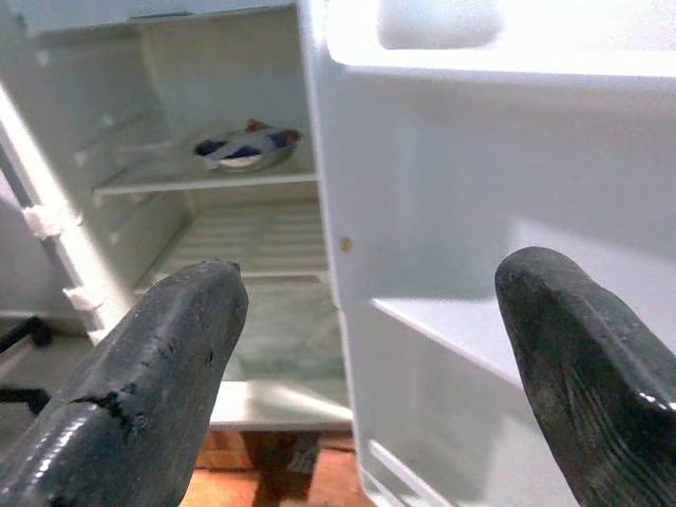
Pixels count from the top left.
> Need the farther of pixel (49,75) and pixel (420,416) from the camera.
(a) pixel (420,416)
(b) pixel (49,75)
b
> Find the distance between pixel (201,285) and pixel (420,416).
(a) 37.7 inches
(b) 25.4 inches
(c) 17.1 inches
c
> Measure how far pixel (331,184) and pixel (361,308) are from each other.
(a) 8.7 inches
(b) 15.6 inches
(c) 4.8 inches
(d) 2.7 inches
c
> Identify whichever of pixel (201,285) and pixel (331,184) lies farther from the camera.
(a) pixel (201,285)
(b) pixel (331,184)
b
> With pixel (389,21) as zero, what's the depth of pixel (374,443)?
(a) 12.8 inches
(b) 8.9 inches
b
> What's the length of the vector from pixel (49,75) to pixel (389,21)?
(a) 19.5 inches
(b) 11.5 inches
a
> Camera distance of pixel (361,308)?
(a) 21.6 inches
(b) 10.6 inches
(c) 15.2 inches
c
